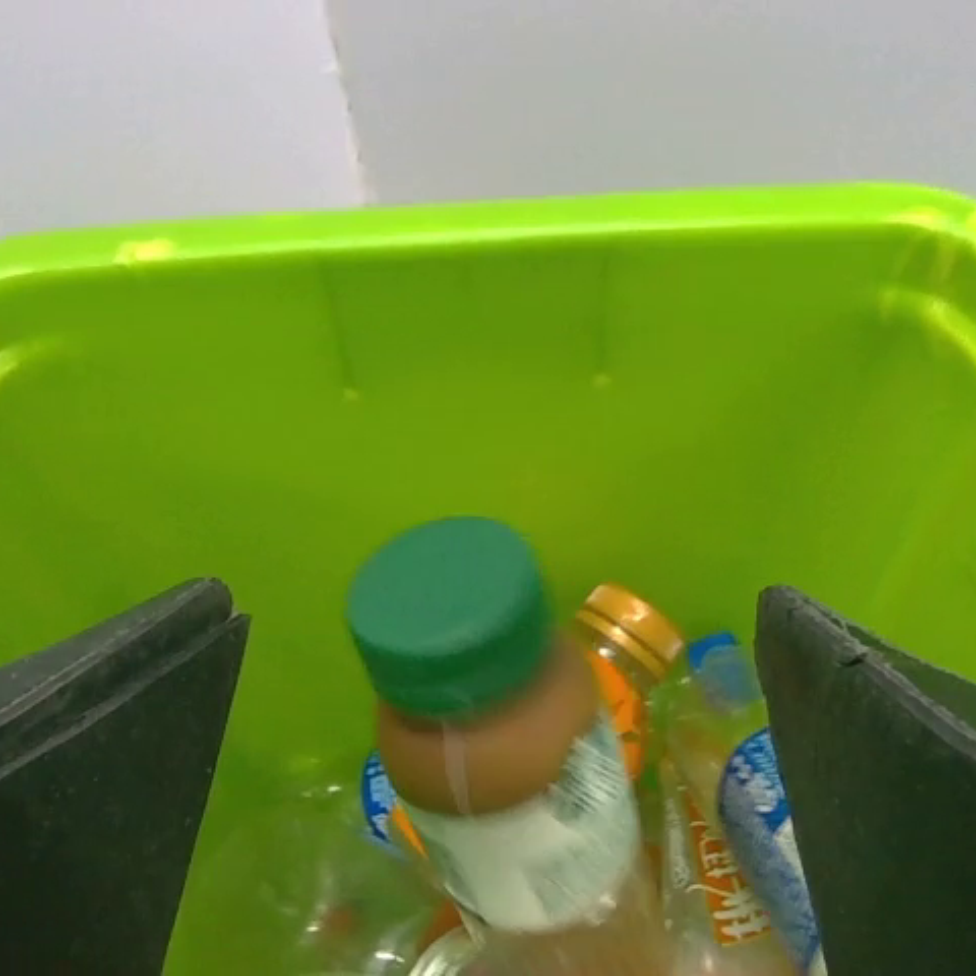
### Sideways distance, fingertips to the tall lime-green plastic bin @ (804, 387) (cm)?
right by 8.6 centimetres

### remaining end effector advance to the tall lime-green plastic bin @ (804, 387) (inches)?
roughly 4.2 inches

